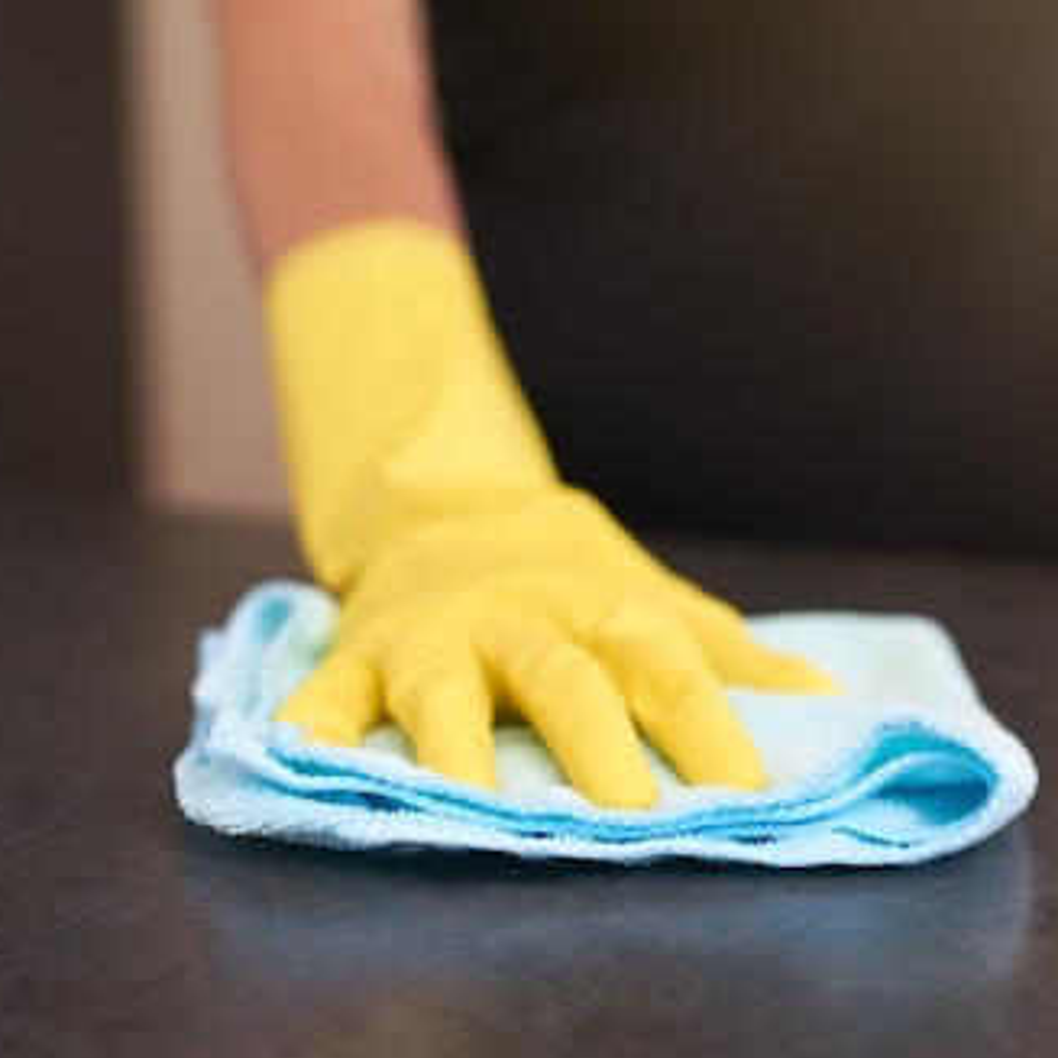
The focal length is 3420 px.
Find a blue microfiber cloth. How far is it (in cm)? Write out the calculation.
Pixel: (810, 752)
Edges: (189, 752), (1030, 765)
Size in the image = √((1030 - 189)² + (765 - 752)²) = 841 px
Real size ≈ 20.9 cm
Depth = focal length · real size / size in the image = 3420 · 20.9 / 841 = 85.0 cm
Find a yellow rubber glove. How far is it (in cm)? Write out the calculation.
Pixel: (480, 545)
Edges: (279, 266), (655, 797)
Size in the image = √((655 - 279)² + (797 - 266)²) = 651 px
Real size ≈ 20.3 cm
Depth = focal length · real size / size in the image = 3420 · 20.3 / 651 = 106.6 cm
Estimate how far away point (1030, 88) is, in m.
1.50
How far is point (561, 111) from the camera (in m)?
1.48
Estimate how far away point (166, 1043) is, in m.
0.73
